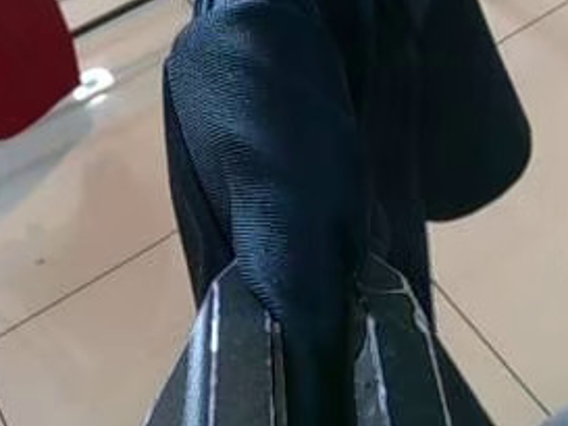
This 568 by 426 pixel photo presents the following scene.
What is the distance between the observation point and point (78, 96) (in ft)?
4.30

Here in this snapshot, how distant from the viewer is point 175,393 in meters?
0.08

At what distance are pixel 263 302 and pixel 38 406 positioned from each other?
103.9 centimetres

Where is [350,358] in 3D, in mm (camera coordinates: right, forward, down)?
(6, 82, 14)

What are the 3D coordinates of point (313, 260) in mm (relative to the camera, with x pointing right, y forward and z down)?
(3, 88, 5)

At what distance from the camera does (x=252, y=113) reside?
0.325 feet

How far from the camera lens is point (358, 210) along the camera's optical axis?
95 mm

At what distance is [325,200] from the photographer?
93 mm

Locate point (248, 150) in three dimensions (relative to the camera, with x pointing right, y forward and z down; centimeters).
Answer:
(-0.4, 9.7, -0.7)

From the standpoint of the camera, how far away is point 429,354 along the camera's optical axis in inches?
3.13

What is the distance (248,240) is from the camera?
9.2cm

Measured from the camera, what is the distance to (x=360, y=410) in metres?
0.08

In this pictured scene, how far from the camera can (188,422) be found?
0.07 m
